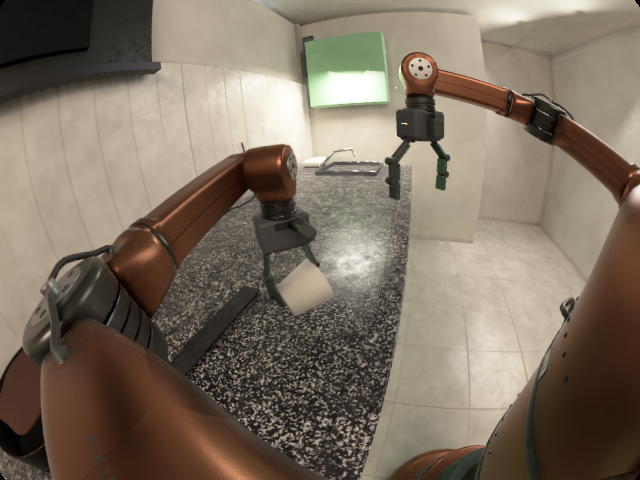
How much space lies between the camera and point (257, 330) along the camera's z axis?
1.750 feet

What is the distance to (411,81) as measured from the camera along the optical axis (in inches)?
14.12

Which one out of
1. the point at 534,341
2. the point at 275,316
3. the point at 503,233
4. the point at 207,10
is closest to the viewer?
the point at 275,316

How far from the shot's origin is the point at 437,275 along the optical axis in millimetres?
2052

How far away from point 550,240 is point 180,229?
401.9 cm

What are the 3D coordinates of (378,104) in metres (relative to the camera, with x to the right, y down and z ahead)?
(0.619, -1.435, 2.196)

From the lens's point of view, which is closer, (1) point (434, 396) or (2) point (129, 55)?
(2) point (129, 55)

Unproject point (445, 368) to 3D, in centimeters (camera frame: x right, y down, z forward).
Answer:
(78.4, 80.3, 119.8)

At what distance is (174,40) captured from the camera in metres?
0.84

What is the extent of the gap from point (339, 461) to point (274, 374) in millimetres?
219

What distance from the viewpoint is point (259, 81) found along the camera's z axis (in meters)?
1.60

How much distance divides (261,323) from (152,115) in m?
1.12

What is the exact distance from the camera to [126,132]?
761 mm

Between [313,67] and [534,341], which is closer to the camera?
[534,341]

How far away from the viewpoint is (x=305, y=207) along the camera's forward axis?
1295 mm

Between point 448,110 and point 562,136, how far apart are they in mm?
2159

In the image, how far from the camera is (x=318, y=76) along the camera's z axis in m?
2.06

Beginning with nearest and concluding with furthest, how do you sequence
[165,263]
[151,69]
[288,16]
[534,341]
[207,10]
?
[165,263], [151,69], [207,10], [534,341], [288,16]

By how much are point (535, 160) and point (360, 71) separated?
110.89 inches

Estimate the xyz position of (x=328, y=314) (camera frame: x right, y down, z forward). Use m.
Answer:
(0.021, 0.184, 0.568)

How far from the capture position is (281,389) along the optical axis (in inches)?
15.30

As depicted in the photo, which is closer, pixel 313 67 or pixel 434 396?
pixel 434 396

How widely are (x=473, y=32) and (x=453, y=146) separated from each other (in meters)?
1.35
